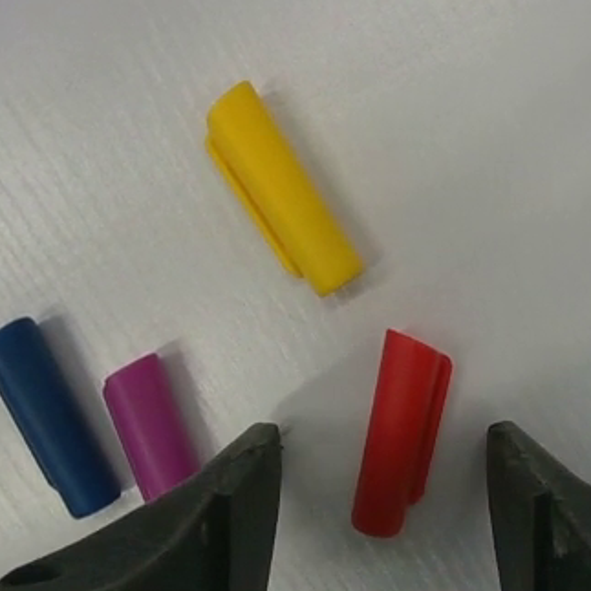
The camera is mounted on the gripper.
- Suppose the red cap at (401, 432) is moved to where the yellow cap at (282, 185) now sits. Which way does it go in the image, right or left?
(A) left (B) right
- A
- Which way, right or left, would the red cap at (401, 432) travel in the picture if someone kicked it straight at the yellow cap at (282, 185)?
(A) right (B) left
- B
